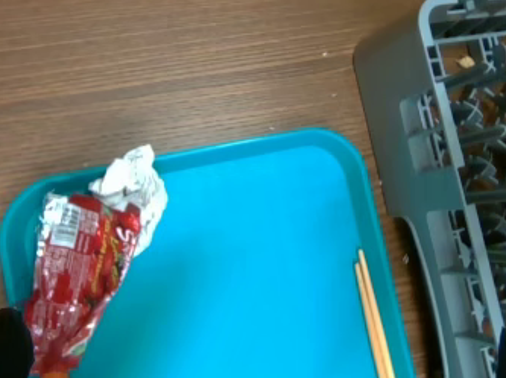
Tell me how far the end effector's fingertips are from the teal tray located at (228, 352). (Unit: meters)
about 0.335 meters
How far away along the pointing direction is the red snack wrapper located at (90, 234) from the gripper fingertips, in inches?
about 9.0 inches
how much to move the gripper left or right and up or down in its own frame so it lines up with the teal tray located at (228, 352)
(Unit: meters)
left by 0.031 meters and down by 0.247 meters
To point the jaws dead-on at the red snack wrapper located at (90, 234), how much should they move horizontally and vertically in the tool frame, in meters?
left by 0.128 meters and down by 0.133 meters
